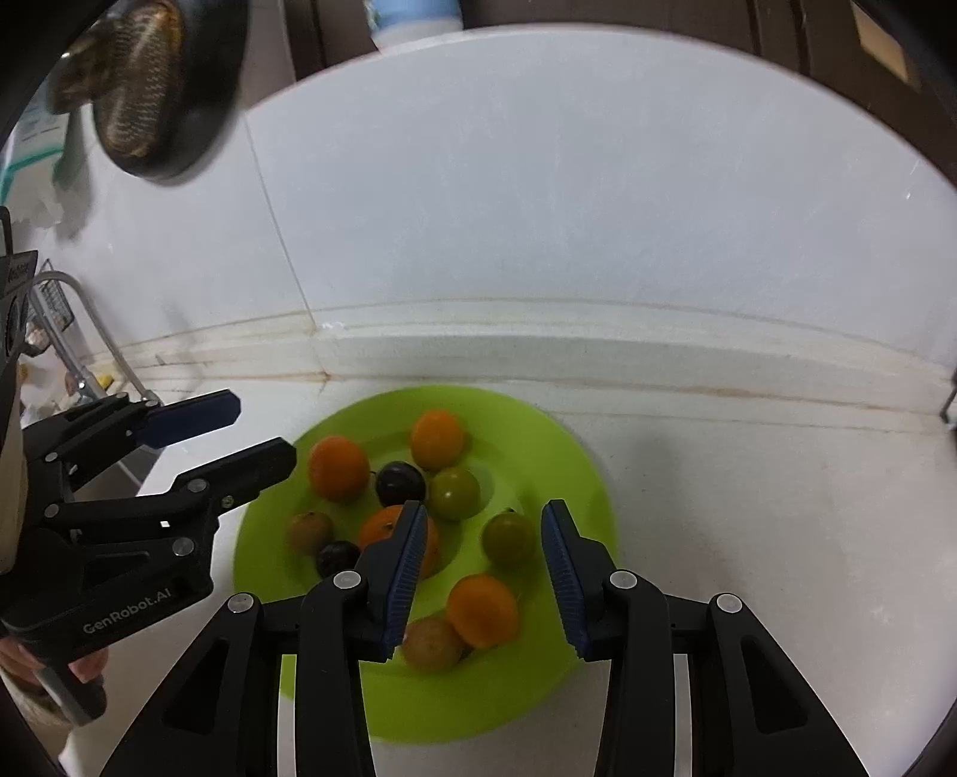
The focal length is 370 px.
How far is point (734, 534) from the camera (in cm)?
16.8
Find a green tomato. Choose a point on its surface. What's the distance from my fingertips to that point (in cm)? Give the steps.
Where the fingertips would meet: pixel (487, 512), depth ~ 12.9 cm
Green tomato: pixel (453, 489), depth ~ 18.6 cm
Forward = object depth - fingertip depth = 18.6 - 12.9 = 5.7 cm
Right of the fingertips ~ -1.7 cm
Down from the fingertips ~ 0.4 cm
Total distance = sqrt(forward**2 + right**2 + down**2) = sqrt(5.7**2 + (-1.7)**2 + 0.4**2) = 6.0 cm
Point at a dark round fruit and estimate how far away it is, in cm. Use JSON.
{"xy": [400, 484], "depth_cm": 18.7}
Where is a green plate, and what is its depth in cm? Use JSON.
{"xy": [526, 462], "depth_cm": 20.7}
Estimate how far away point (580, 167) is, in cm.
17.0
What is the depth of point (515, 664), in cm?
13.0
